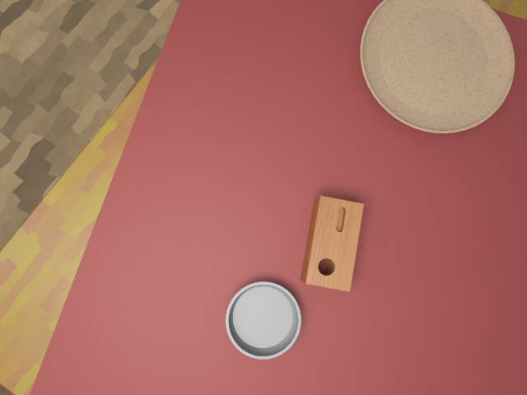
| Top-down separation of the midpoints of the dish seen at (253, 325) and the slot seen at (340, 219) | 10.6cm |
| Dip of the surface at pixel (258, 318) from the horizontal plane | 0° |
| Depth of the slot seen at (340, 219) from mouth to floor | 0.7cm |
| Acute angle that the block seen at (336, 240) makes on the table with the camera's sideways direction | 79° |
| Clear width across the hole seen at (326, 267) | 1.4cm |
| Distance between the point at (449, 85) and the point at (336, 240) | 19.2cm |
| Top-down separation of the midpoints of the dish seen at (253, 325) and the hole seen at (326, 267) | 6.8cm |
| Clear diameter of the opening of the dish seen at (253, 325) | 5.9cm |
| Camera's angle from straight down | 7° |
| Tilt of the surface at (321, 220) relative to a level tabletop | 1° |
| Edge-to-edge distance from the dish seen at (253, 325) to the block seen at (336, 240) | 1.4cm |
